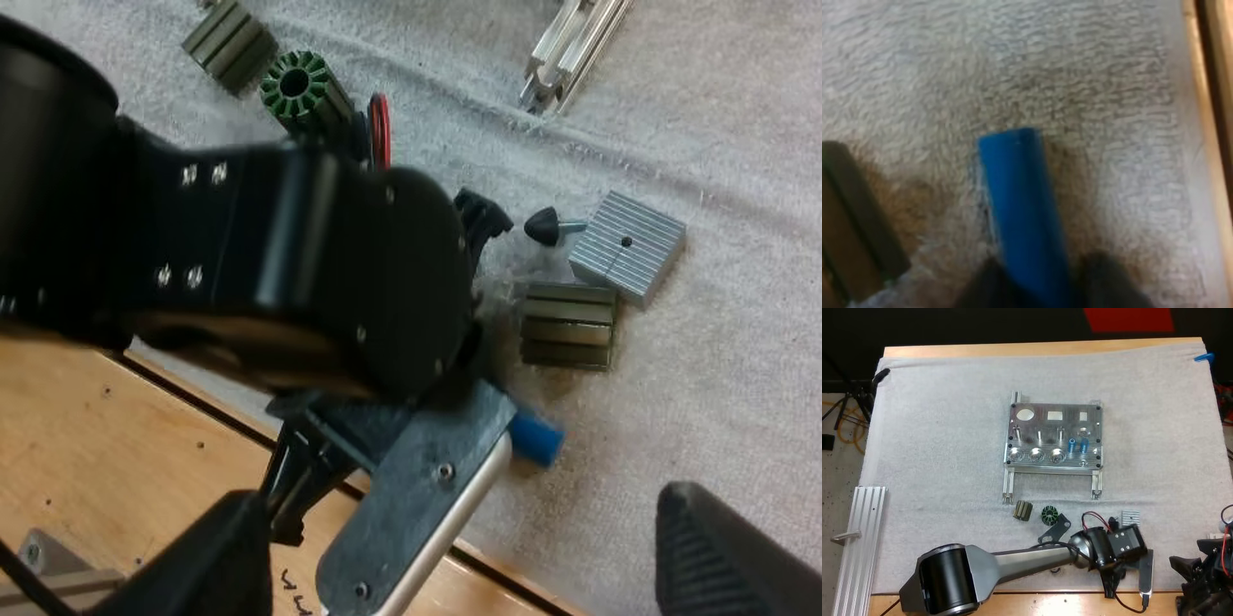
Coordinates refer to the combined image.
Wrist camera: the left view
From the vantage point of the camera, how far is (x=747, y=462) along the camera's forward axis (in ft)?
1.16

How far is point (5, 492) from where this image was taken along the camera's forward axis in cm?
44.9

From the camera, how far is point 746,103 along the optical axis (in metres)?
0.39

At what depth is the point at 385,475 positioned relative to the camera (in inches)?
9.18

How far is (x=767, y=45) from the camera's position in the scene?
0.39 m

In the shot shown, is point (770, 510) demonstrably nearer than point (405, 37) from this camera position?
Yes

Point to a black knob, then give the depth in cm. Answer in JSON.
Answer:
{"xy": [545, 228], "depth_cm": 39.2}

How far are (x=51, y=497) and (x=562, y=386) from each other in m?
0.29

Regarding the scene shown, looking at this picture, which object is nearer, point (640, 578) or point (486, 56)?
point (640, 578)

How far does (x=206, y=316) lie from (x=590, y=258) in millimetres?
237

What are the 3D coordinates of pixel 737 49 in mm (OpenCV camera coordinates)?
(159, -136, 396)

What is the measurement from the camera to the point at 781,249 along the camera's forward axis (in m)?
0.37

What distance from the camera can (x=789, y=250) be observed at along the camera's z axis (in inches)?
14.51

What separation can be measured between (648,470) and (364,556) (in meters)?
0.18

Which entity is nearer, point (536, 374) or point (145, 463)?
point (536, 374)

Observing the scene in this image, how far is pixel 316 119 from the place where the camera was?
418mm

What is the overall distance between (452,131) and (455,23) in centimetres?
6.5

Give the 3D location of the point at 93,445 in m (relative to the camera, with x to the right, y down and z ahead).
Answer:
(-0.183, 0.070, 0.440)
